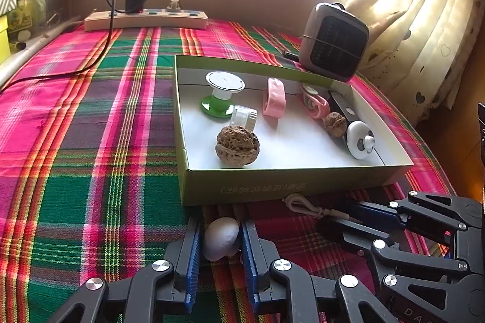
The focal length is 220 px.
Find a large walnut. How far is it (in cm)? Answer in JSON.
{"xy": [238, 145], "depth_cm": 14.1}
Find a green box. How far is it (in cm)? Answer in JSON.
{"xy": [302, 160], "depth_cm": 18.2}
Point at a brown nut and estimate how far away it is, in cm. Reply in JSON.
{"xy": [334, 123], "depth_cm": 20.3}
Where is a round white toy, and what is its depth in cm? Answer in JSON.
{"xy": [220, 236], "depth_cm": 10.4}
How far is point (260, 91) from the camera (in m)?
0.242
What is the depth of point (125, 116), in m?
0.176
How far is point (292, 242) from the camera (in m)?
0.133
